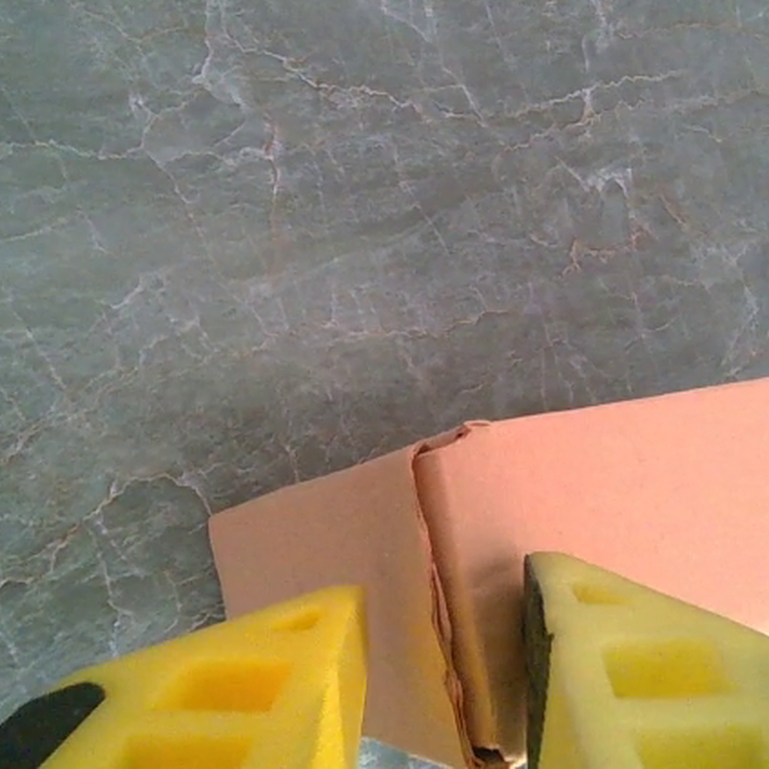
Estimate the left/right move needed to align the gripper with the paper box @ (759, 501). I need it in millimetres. About 54 mm right, I think.
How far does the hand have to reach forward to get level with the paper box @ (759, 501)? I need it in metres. About 0.028 m, forward only.
